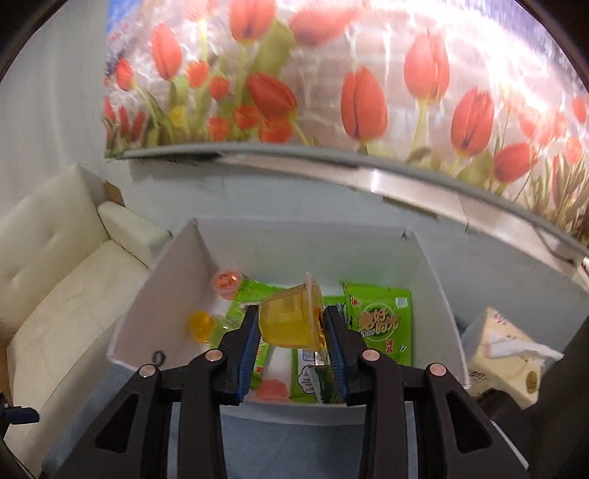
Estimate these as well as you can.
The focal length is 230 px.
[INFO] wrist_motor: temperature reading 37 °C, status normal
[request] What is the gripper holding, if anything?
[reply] A small, shiny orange-yellow cup-like item
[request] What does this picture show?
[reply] A black gripper holds a small orange-yellow item above an open white box containing green packets and small round items, with a tulip-patterned surface behind it.
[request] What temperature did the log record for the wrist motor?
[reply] The log recorded a wrist motor temperature of 37 °C.
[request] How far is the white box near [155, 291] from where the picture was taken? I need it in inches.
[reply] The camera is 8 inches from the white box near [155, 291].
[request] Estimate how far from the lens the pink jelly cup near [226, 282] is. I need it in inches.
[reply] Depth: 12 inches.
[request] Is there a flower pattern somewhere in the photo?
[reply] Yes, there is.
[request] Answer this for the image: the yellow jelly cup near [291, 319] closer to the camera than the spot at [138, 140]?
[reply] yes
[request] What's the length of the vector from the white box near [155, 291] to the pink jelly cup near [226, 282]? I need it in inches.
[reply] About 5 inches.
